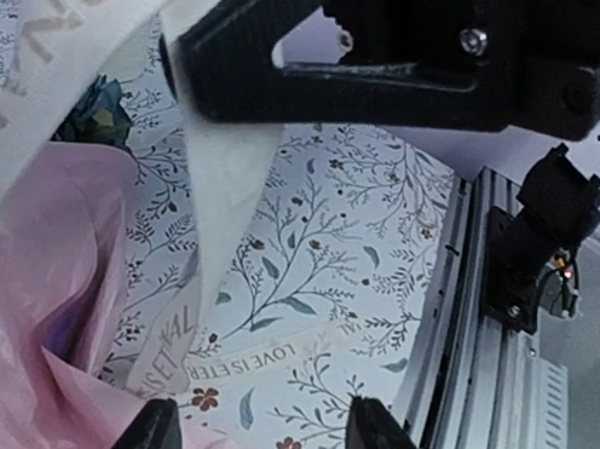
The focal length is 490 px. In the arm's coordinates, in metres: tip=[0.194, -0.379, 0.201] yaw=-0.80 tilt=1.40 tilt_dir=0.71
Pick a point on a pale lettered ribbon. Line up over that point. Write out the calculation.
Pale lettered ribbon: pixel (81, 23)
Spot straight below the gripper: below the picture
Error right in the picture ≈ -0.051 m
Error up in the picture ≈ 0.025 m
Picture right, in the arm's axes = (cos(yaw), sin(yaw)) = (cos(-0.80), sin(-0.80)) = (0.697, -0.717)
Picture up, in the arm's axes = (-sin(yaw), cos(yaw)) = (0.717, 0.697)
Move = error right * picture right + error up * picture up = -0.051 * (0.697, -0.717) + 0.025 * (0.717, 0.697) = (-0.018, 0.054) m
Goal = tip + move = (0.194, -0.379) + (-0.018, 0.054) = (0.176, -0.325) m
Distance to move = sqrt((-0.018)^2 + 0.054^2) = 0.057 m
Lined up before moving (within 0.02 m)? 0.057 >= 0.02, so no
